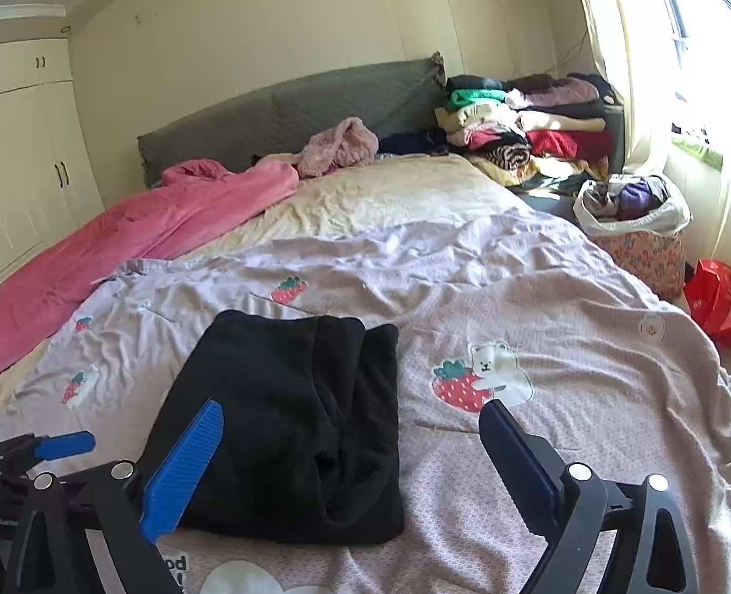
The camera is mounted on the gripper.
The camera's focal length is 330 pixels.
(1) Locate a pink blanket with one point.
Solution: (131, 245)
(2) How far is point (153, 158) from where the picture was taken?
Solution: ~1825 millimetres
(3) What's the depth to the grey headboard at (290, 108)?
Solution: ~1749 millimetres
